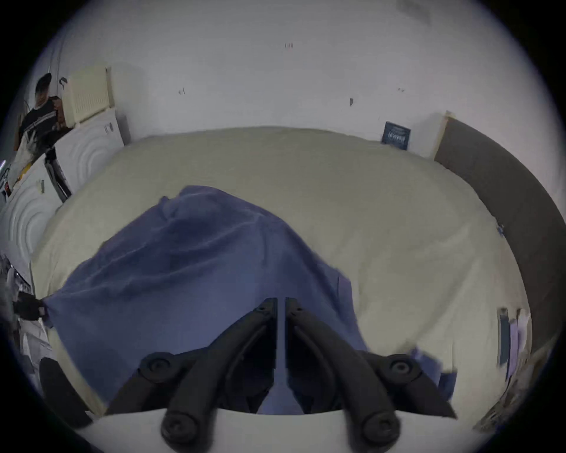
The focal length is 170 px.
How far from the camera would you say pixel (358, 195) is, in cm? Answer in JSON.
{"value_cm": 33.1}
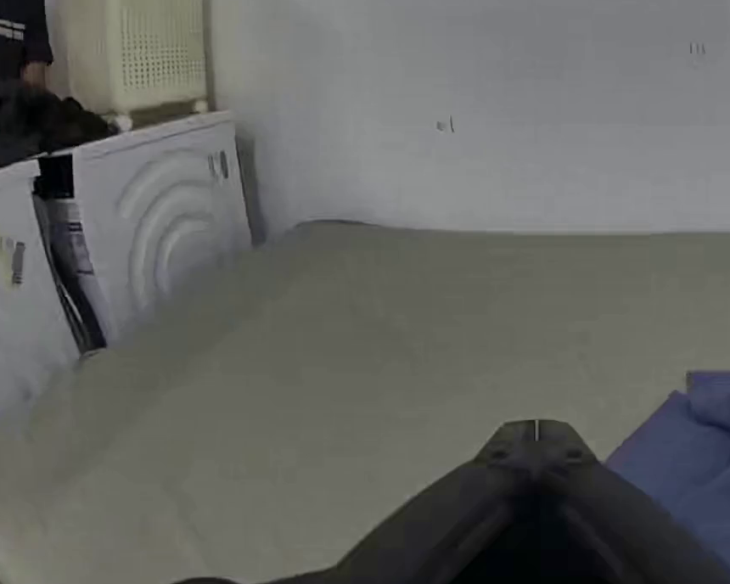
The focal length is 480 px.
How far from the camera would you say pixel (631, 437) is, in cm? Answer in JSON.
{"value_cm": 44.1}
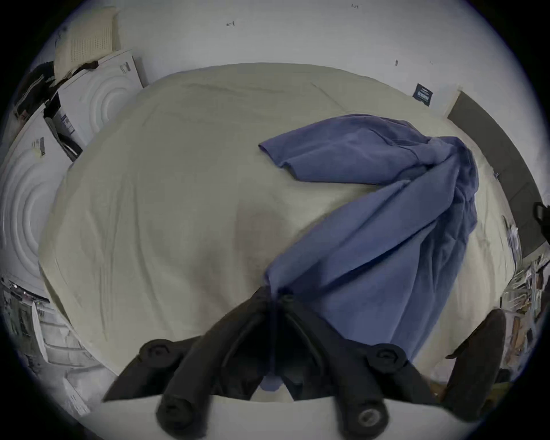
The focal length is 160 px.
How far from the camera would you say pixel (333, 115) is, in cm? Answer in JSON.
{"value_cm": 24.1}
